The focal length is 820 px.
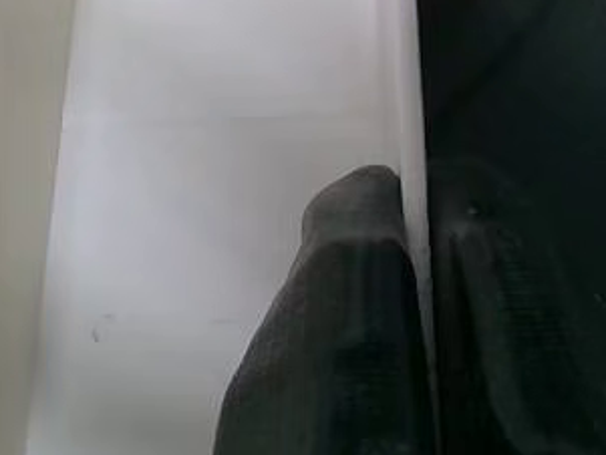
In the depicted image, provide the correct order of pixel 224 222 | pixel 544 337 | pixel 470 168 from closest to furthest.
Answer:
pixel 544 337
pixel 470 168
pixel 224 222

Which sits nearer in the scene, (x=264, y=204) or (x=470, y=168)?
(x=470, y=168)

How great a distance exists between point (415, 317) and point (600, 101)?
8.8 centimetres

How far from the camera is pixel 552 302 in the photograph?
0.07 m

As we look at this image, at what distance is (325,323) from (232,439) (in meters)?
0.01

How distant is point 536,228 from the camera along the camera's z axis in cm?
7.5

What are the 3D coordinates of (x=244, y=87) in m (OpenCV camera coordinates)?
(-0.010, -0.025, 0.147)

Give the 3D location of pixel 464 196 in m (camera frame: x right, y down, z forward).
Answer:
(0.015, -0.003, 0.077)

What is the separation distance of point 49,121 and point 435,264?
9.1 cm

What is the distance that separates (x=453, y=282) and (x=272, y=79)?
0.09m

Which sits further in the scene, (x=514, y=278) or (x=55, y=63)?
(x=55, y=63)

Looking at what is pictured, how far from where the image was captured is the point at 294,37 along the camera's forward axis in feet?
0.49

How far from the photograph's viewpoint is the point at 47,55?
0.14 m

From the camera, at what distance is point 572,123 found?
137 millimetres

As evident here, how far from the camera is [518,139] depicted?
0.451ft

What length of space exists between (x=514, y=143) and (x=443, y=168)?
5.9 cm

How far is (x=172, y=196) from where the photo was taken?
0.459 ft

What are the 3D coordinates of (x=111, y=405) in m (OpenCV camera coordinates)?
(-0.028, 0.026, 0.126)

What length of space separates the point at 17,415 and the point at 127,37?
70 millimetres

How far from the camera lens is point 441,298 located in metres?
0.07

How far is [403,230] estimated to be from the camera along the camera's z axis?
7.6 cm

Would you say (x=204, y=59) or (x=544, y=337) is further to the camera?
(x=204, y=59)

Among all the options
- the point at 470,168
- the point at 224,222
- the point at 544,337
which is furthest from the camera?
the point at 224,222
